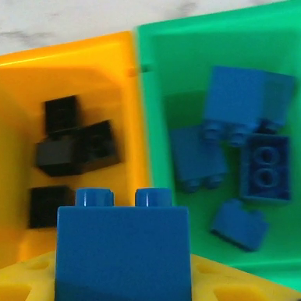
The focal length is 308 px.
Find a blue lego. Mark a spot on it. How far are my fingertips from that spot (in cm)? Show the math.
Where the fingertips would meet: pixel (124, 269), depth: about 9.3 cm
Blue lego: pixel (123, 265), depth: about 7.2 cm
Ahead = object depth - fingertip depth = 7.2 - 9.3 = -2.1 cm
Right of the fingertips: about 0.0 cm
Down from the fingertips: about -0.9 cm
Total distance = sqrt(ahead^2 + right^2 + down^2) = sqrt((-2.1)^2 + 0.0^2 + (-0.9)^2) = 2.3 cm
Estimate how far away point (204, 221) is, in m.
0.227
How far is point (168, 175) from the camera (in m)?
0.167
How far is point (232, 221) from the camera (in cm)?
19.4
